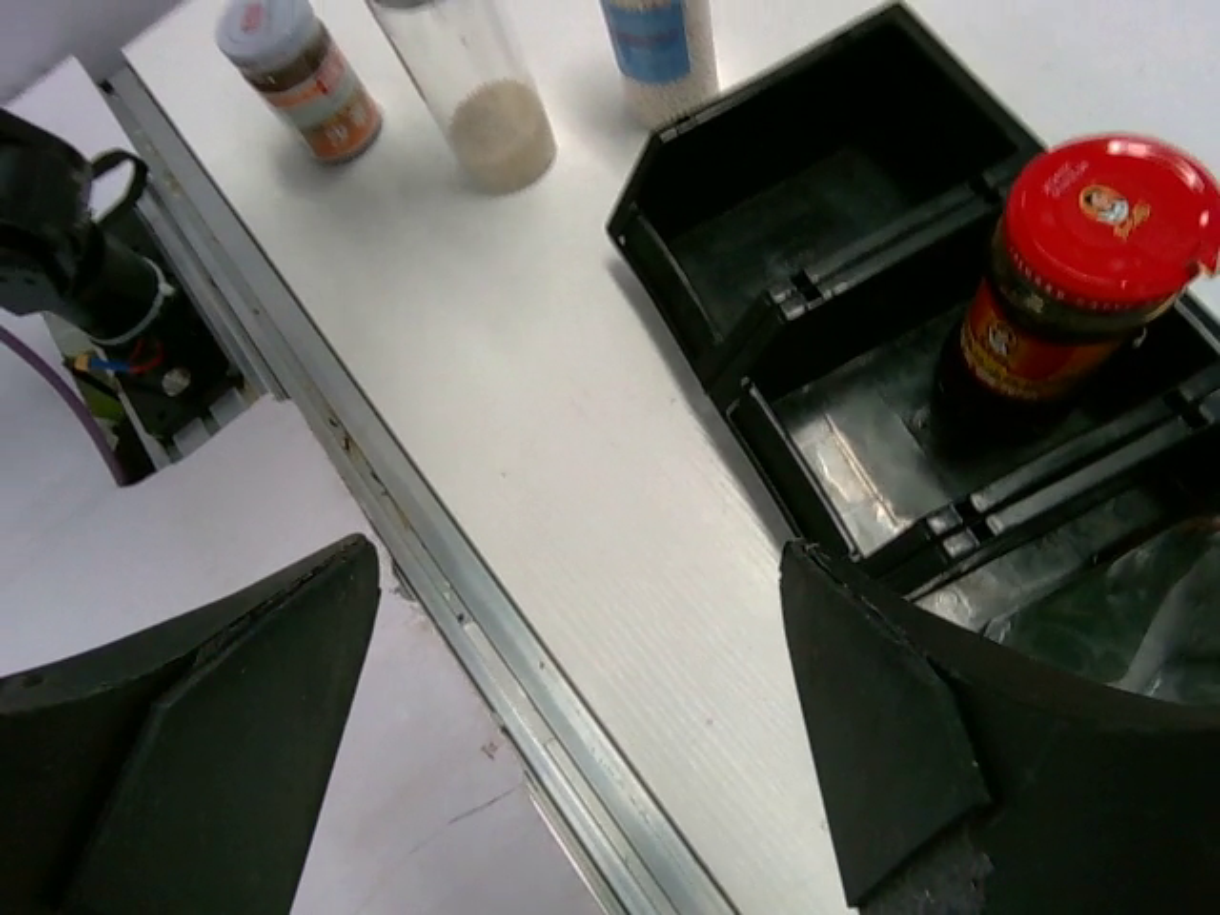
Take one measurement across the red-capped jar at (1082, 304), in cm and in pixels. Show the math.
True size ≈ 13.0 cm
Endpoints: (1030, 427), (1153, 139)
Size in the image = √((1153 - 1030)² + (427 - 139)²) = 313 px
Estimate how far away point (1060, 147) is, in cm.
25.9
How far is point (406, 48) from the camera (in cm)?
38.6
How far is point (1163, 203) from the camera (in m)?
0.24
